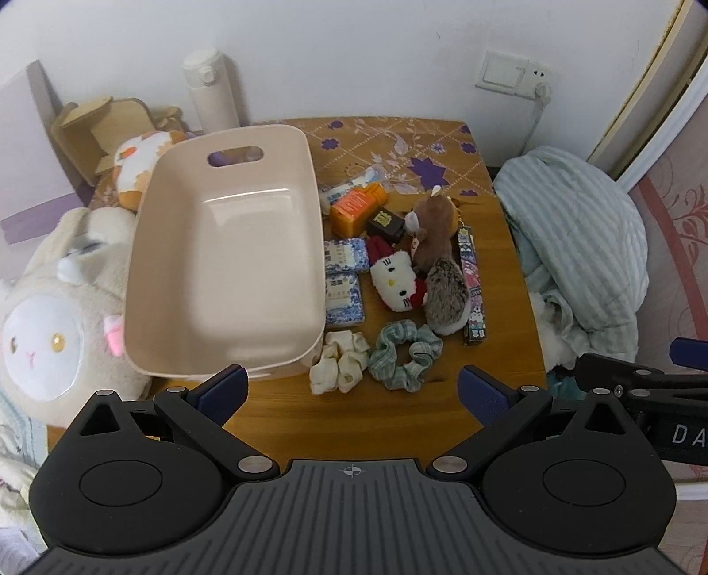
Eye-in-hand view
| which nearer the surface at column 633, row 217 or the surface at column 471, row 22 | The surface at column 471, row 22. |
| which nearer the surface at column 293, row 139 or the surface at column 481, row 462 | The surface at column 481, row 462. |
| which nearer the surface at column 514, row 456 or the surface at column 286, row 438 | The surface at column 514, row 456. |
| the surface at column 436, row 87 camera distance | 50.2 cm. |
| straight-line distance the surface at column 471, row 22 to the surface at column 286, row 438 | 65.0 cm. |
